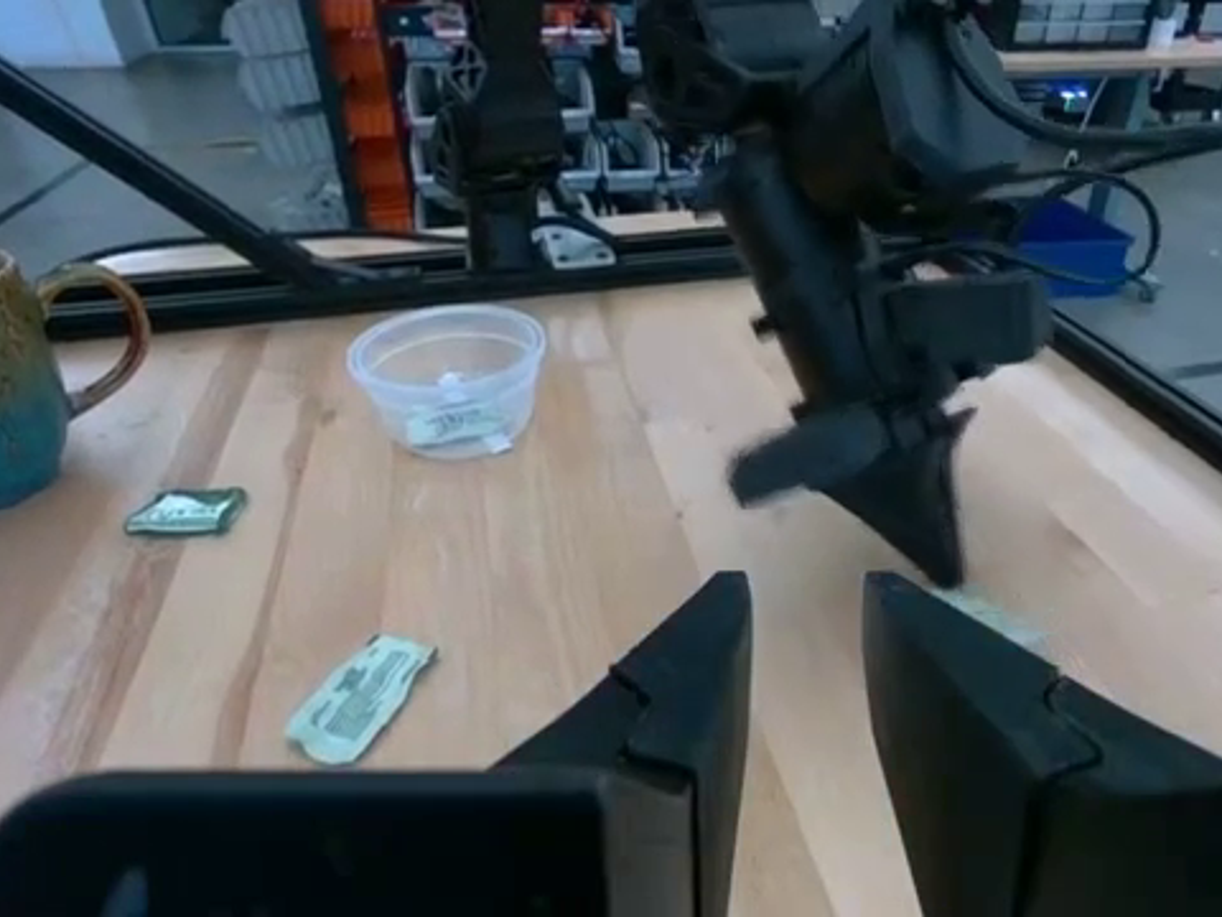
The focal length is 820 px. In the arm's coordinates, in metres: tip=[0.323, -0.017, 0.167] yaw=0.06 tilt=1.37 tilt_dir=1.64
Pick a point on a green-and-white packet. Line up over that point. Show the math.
Green-and-white packet: at (337, 724)
Spot straight below the gripper: below the image
Error right in the image ≈ -0.155 m
Error up in the image ≈ 0.120 m
Image right, in the arm's axes = (cos(yaw), sin(yaw)) = (cos(0.06), sin(0.06)) = (0.998, 0.060)
Image up, in the arm's axes = (-sin(yaw), cos(yaw)) = (-0.060, 0.998)
Move = error right × image right + error up × image up = -0.155 × (0.998, 0.060) + 0.120 × (-0.060, 0.998) = (-0.162, 0.110) m
Target = tip + move = (0.323, -0.017) + (-0.162, 0.110) = (0.161, 0.093) m
Distance to move = √((-0.162)² + 0.110²) = 0.196 m
Already lined up (within 0.02 m)? 0.196 ≥ 0.02, so no
